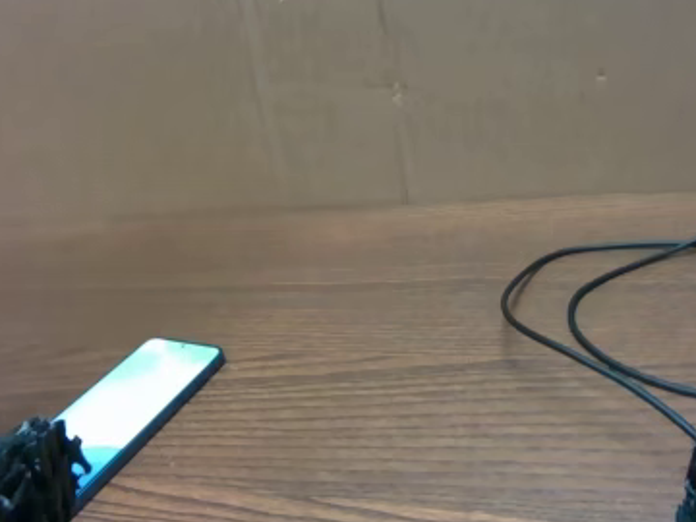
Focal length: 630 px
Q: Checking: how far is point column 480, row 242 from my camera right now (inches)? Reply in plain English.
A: The depth of point column 480, row 242 is 21.5 inches.
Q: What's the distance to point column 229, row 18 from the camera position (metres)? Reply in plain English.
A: Relative to the camera, point column 229, row 18 sits at a depth of 0.624 metres.
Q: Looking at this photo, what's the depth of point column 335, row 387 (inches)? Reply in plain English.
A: Point column 335, row 387 has a depth from the camera of 16.1 inches.
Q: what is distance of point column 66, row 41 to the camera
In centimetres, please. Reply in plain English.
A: The z-distance from the camera to point column 66, row 41 is 69.6 centimetres.
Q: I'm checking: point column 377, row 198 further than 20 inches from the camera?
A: Yep.
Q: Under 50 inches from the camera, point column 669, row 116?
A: Yep.
